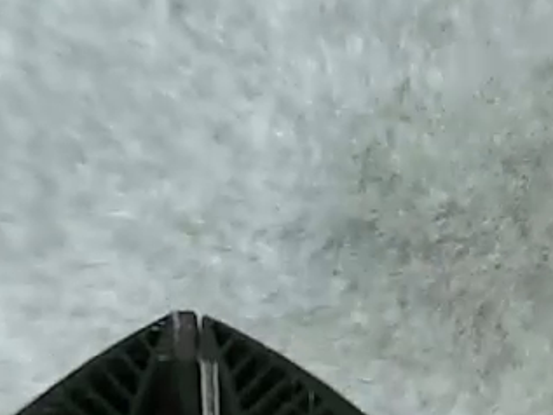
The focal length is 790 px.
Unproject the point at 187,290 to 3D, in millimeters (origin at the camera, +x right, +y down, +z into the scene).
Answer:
(-21, 19, 182)

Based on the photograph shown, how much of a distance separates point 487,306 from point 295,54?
0.072 meters

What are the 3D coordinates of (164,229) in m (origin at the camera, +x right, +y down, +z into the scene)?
(-0.026, 0.005, 0.181)

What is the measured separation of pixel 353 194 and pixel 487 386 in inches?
2.14

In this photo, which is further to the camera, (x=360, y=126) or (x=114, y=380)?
(x=360, y=126)

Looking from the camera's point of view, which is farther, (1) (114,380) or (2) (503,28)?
(2) (503,28)

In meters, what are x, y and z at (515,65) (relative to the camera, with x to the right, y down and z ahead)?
(0.053, -0.032, 0.180)

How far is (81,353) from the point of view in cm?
18.2

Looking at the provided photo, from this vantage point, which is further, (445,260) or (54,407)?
(445,260)

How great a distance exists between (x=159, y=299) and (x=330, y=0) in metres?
0.078

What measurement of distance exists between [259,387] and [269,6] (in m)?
0.096

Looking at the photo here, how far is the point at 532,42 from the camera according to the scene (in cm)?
18.0

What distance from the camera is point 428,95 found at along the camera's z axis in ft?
0.591

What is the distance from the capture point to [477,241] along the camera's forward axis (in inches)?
7.24

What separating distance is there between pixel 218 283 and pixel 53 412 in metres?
0.083

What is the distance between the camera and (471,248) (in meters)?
0.184

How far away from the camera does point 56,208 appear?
0.586 ft

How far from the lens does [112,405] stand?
0.353 feet

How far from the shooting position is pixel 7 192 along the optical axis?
0.584ft

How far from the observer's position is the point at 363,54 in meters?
0.178
